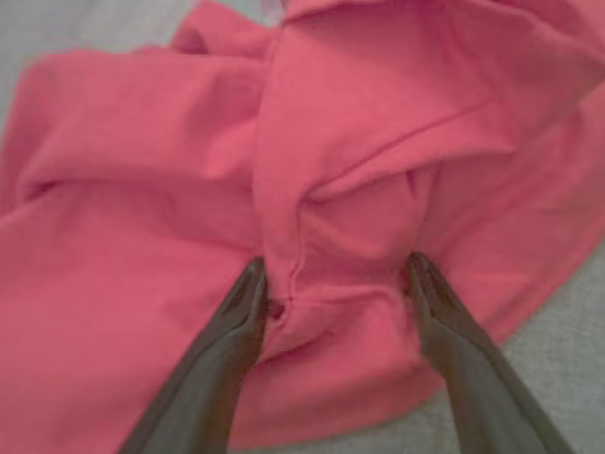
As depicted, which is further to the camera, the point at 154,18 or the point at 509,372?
the point at 154,18

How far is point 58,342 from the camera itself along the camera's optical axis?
0.12m

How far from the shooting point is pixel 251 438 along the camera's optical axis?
97 mm

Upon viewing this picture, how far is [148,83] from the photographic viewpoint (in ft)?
0.36

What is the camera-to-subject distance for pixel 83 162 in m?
0.11

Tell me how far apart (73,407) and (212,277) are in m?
0.05

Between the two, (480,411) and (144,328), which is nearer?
(480,411)

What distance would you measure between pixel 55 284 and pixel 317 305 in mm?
96

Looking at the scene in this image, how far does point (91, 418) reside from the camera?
10.5 centimetres

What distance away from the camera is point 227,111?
109mm

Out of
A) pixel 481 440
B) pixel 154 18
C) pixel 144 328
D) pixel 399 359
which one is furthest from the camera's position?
pixel 154 18

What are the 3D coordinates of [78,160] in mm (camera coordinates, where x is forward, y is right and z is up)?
(112, -68, 20)

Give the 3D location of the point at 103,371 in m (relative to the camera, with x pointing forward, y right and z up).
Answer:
(0.108, -0.059, -0.043)

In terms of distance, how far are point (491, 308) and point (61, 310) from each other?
0.450ft

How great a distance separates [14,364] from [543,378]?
162 mm

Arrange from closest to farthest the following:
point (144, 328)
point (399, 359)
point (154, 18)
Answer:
point (399, 359) < point (144, 328) < point (154, 18)

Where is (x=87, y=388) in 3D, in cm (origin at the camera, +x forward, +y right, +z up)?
(10.6, -6.3, -4.8)

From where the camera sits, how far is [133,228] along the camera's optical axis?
0.12 metres

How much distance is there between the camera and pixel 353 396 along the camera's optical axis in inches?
3.65

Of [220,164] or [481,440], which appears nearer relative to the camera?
[481,440]

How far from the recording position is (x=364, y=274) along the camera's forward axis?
95 mm

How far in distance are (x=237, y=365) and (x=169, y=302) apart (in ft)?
0.15
